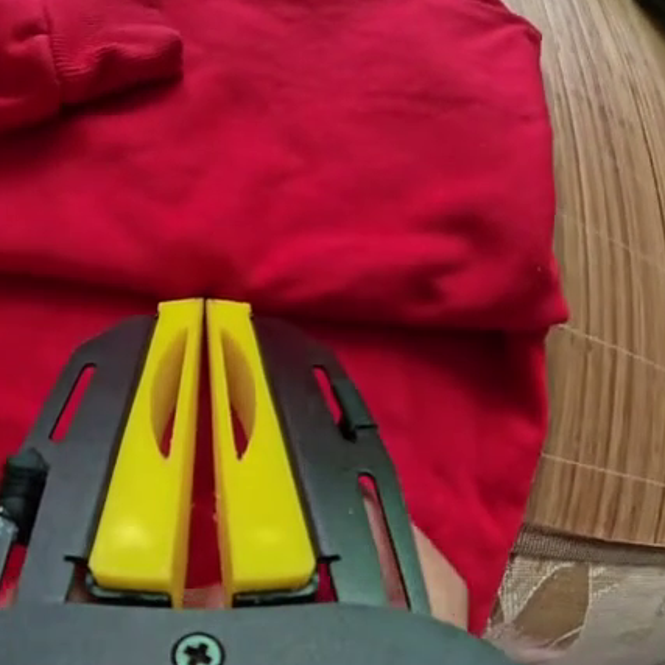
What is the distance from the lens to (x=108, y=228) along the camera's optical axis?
190 millimetres

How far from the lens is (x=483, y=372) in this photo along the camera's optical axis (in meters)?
0.222

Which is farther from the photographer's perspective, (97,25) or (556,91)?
(556,91)

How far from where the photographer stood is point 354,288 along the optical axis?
7.96 inches

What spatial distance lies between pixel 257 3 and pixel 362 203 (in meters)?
0.165

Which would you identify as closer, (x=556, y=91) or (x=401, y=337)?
(x=401, y=337)

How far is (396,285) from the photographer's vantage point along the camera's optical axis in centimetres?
20.5

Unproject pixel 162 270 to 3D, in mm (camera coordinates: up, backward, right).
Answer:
(30, -190, -78)

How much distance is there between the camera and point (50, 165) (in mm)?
184

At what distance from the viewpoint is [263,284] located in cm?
19.7

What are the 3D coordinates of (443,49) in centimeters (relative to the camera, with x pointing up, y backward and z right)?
(18.6, -26.0, 8.5)

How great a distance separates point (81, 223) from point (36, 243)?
0.082ft

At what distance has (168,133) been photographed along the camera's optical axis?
0.211m

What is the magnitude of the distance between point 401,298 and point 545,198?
0.096 meters

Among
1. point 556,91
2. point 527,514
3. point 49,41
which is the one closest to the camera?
point 49,41

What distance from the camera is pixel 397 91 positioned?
246 mm

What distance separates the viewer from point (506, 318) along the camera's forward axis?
0.209m

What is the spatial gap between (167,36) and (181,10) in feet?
0.195

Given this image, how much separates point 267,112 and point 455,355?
6.64 inches

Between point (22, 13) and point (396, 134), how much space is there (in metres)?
0.220

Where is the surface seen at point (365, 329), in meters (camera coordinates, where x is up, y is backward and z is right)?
(0.002, -0.212, 0.016)

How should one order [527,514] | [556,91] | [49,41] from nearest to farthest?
[49,41] → [527,514] → [556,91]

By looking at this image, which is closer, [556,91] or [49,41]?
[49,41]
